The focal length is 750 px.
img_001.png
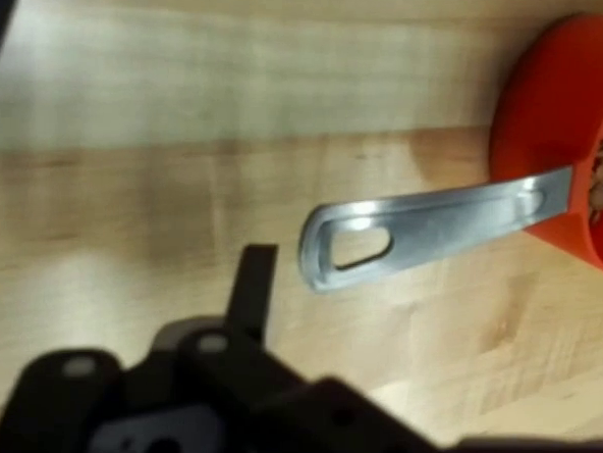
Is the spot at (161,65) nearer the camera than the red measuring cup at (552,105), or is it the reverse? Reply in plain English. Between the spot at (161,65) and the red measuring cup at (552,105), the one more in the foreground is the spot at (161,65).
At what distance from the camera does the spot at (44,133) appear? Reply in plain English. The estimated depth of the spot at (44,133) from the camera is 14.0 centimeters.
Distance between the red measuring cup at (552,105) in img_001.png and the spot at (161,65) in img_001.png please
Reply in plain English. The spot at (161,65) in img_001.png lies at a distance from the red measuring cup at (552,105) in img_001.png of about 10.1 centimeters.
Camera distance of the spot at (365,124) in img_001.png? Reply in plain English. From where the picture was taken, the spot at (365,124) in img_001.png is about 18.3 centimeters away.
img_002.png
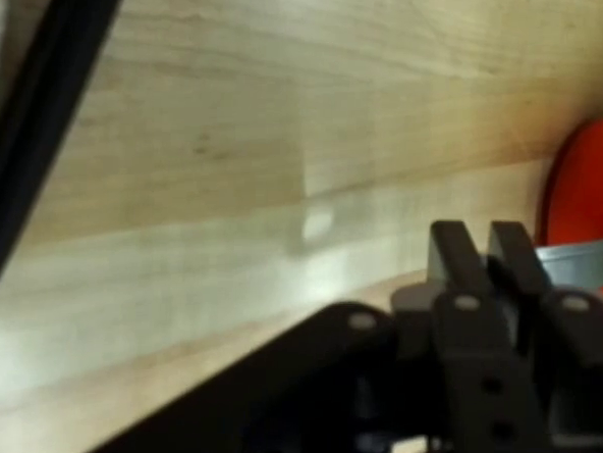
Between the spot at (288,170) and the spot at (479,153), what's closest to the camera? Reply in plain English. Comparing the spot at (288,170) with the spot at (479,153), the nearer to the camera is the spot at (288,170).
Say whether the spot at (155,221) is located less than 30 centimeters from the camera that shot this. Yep.
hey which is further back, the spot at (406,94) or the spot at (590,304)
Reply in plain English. Between the spot at (406,94) and the spot at (590,304), the more distant from the lens is the spot at (406,94).
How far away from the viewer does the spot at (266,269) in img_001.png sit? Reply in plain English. Along the camera's viewing axis, the spot at (266,269) in img_001.png is 14.2 centimeters out.
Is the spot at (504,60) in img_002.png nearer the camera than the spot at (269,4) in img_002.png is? Nope.
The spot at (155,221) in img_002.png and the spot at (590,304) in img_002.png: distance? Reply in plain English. The spot at (590,304) in img_002.png lies at a distance from the spot at (155,221) in img_002.png of about 8.1 centimeters.
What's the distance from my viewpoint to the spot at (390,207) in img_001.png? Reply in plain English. The spot at (390,207) in img_001.png is at a depth of 15.1 centimeters.
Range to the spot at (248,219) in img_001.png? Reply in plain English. Looking through the camera, the spot at (248,219) in img_001.png is about 17.3 centimeters away.
